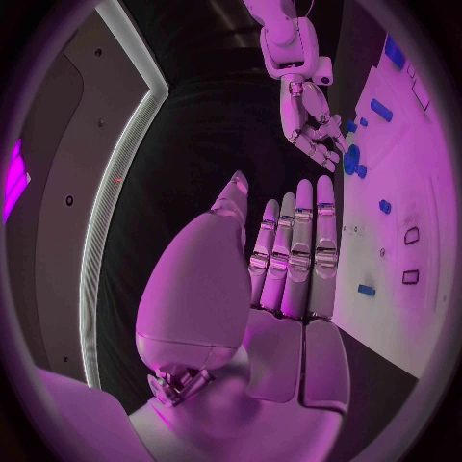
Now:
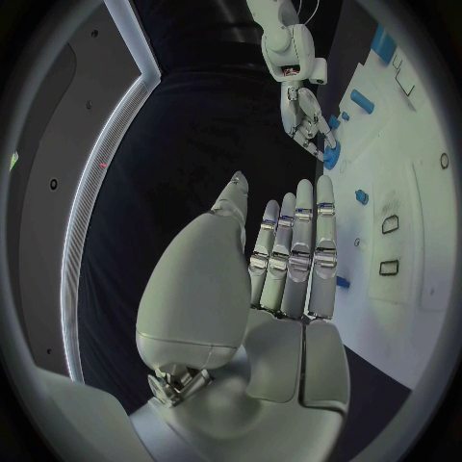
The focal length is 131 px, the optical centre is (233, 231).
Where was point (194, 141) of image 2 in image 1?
[207, 152]
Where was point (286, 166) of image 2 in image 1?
[301, 170]
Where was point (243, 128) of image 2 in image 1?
[256, 135]
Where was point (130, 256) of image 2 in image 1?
[148, 269]
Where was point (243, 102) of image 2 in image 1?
[252, 108]
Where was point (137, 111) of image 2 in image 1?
[146, 125]
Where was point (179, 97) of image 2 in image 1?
[188, 108]
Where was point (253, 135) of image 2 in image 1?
[266, 141]
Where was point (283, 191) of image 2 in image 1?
hidden
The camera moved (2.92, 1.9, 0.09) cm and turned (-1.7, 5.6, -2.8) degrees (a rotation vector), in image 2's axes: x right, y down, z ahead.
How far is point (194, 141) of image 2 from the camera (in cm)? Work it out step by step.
In image 1: (207, 152)
Lens distortion: too large to triangulate
Estimated depth ~ 76.7 cm
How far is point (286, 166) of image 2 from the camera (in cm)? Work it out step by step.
In image 1: (301, 170)
Lens distortion: too large to triangulate
Estimated depth ~ 67.5 cm
